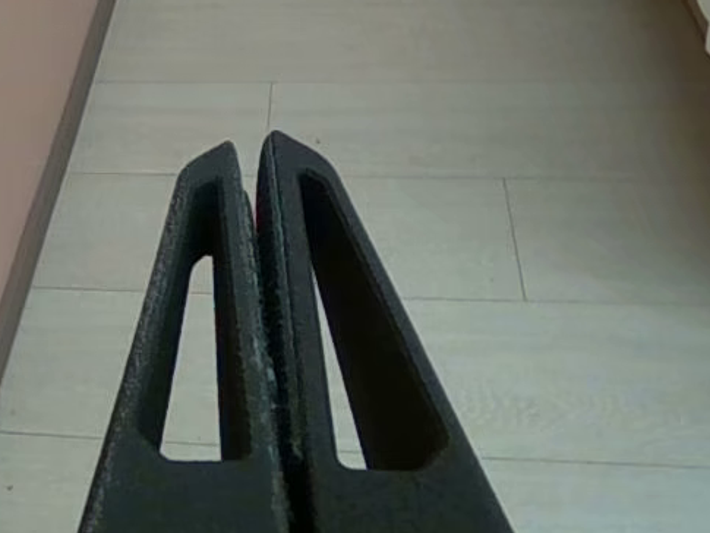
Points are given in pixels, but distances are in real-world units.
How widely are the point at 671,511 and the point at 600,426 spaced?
9.7cm

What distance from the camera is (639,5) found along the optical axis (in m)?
1.480

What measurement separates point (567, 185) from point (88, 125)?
2.035 ft

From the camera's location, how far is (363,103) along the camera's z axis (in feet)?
4.321

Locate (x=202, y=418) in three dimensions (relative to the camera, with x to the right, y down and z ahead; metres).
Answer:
(-0.154, 0.151, 0.950)

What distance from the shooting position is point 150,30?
1419 mm

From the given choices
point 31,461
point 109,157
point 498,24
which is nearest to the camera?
point 31,461

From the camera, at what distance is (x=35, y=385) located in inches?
38.97

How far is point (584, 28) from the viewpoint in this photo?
1.439 m

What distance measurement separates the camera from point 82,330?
104.0 centimetres

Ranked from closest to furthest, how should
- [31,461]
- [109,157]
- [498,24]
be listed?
[31,461], [109,157], [498,24]

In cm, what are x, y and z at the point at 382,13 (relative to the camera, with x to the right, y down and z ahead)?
(3.6, -37.9, 145.8)

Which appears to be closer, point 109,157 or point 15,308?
point 15,308

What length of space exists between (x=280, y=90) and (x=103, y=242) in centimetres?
35.8

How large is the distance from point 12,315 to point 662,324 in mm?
691

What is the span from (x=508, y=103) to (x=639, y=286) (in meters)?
0.331

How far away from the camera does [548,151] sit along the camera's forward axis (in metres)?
1.261

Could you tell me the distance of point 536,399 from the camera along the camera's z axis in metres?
1.013

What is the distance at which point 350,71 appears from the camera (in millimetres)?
1362

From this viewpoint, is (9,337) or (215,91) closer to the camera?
(9,337)

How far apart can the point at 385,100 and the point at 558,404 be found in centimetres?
50.3

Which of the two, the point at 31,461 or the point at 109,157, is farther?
the point at 109,157

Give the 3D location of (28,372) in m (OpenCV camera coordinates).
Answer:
(-0.354, 0.117, 1.000)
